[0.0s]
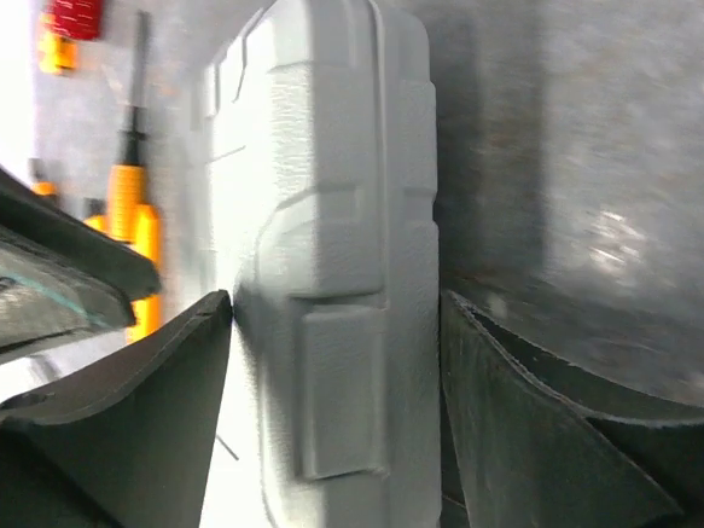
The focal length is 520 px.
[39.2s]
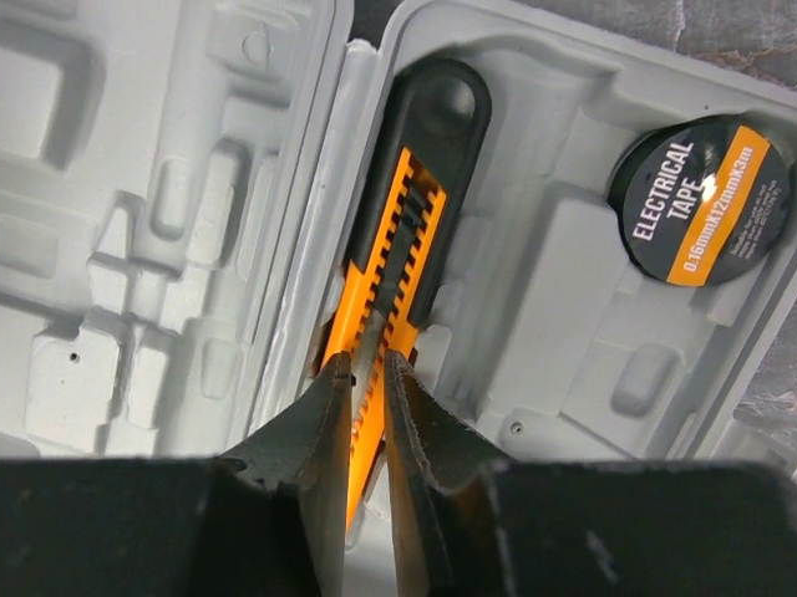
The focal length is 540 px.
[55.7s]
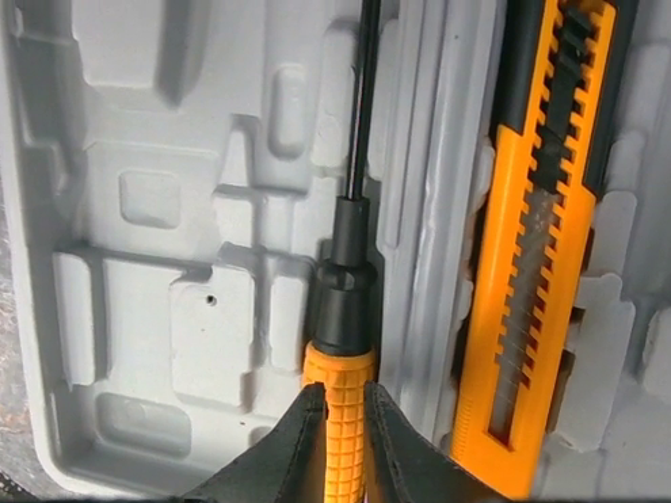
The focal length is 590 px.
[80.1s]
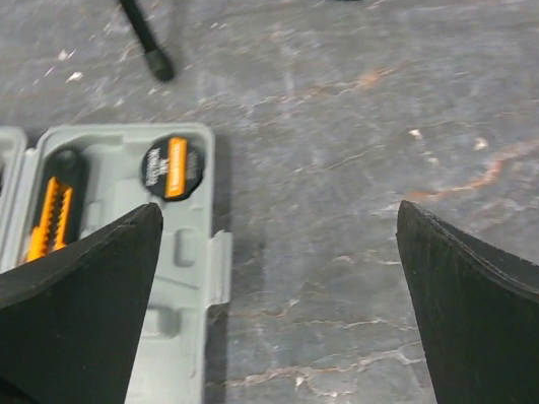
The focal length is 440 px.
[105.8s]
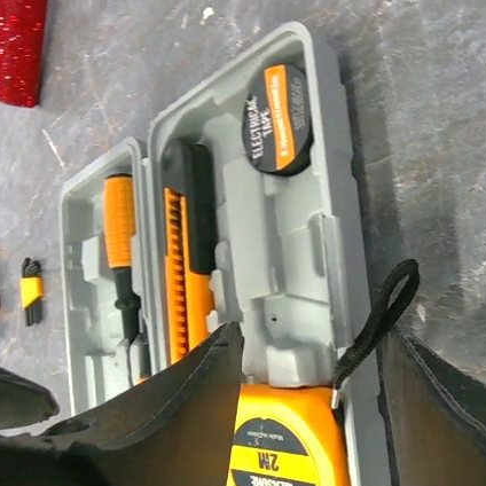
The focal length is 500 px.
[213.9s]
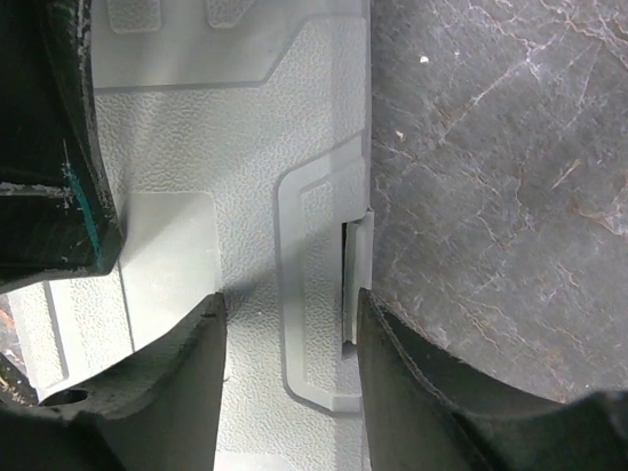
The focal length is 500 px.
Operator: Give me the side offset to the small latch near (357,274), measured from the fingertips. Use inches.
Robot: 0.8 inches to the right
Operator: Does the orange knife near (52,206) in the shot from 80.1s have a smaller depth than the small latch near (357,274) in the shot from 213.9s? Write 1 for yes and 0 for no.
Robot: 0
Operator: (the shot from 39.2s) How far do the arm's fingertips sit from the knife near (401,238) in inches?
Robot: About 1.4 inches
